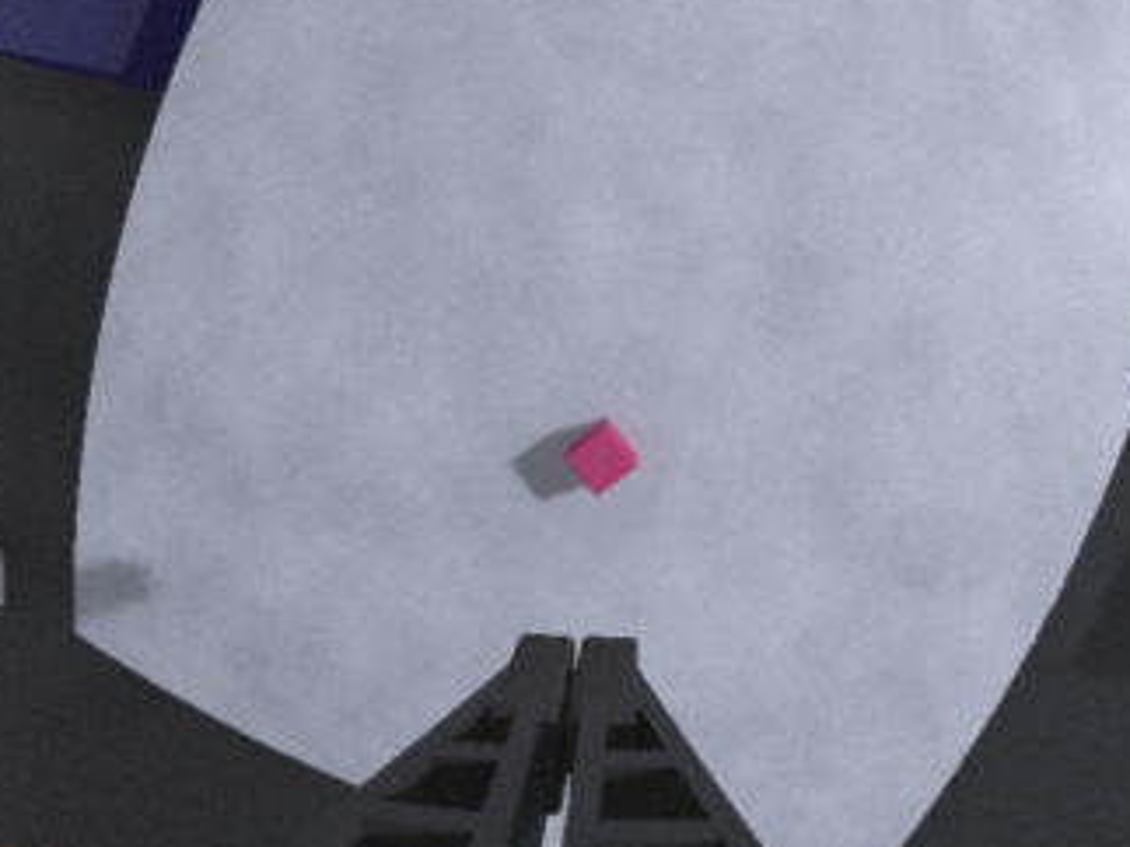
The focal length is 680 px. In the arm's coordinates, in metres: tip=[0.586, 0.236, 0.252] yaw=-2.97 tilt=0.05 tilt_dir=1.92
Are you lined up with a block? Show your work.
Block: at (603, 456)
Going straight down, the gripper lands at: (609, 459)
Offset right in the picture ≈ -0.003 m
Offset up in the picture ≈ 0.001 m
Picture right, in the arm's axes = (cos(yaw), sin(yaw)) = (cos(-2.97), sin(-2.97)) = (-0.985, -0.171)
Picture up, in the arm's axes = (-sin(yaw), cos(yaw)) = (0.171, -0.985)
Move = offset right · picture right + offset up · picture up = -0.003 · (-0.985, -0.171) + 0.001 · (0.171, -0.985) = (0.003, 0.000) m
Target = tip + move = (0.586, 0.236) + (0.003, 0.000) = (0.589, 0.236) m
Length of the move = √(0.003² + 0.000²) = 0.003 m
Lined up (within 0.02 m)? 0.003 < 0.02, so yes
